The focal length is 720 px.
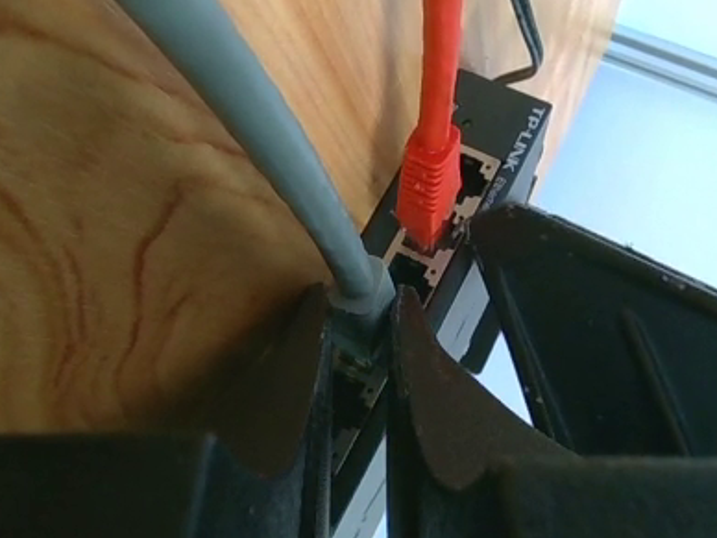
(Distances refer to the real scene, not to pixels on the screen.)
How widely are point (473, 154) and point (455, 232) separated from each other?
0.070ft

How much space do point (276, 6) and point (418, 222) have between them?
0.240 ft

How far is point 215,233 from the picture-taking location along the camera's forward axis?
9.7 centimetres

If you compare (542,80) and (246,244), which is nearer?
(246,244)

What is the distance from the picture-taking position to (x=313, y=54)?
0.099 m

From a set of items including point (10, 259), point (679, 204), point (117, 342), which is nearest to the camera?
point (10, 259)

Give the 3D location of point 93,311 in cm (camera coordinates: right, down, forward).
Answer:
(-2.8, 0.4, 7.8)

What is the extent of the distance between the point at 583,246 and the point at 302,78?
0.073 metres

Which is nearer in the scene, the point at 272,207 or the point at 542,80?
the point at 272,207

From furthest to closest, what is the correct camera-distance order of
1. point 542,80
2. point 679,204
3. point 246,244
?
point 679,204
point 542,80
point 246,244

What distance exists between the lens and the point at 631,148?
69.5 cm

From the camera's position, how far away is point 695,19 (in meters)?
0.604

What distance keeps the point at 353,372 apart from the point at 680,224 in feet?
2.017

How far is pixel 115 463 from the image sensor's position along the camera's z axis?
3.8cm

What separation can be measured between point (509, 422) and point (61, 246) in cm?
5.1

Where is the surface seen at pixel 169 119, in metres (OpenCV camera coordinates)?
(-0.020, -0.016, 0.074)

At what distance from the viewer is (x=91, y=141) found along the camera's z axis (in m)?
0.065

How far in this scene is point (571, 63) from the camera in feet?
1.407

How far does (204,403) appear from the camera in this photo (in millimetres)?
88

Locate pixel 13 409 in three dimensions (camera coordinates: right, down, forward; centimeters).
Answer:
(-3.4, 1.4, 7.3)

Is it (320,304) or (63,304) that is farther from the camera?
(320,304)

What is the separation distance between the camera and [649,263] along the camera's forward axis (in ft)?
0.461
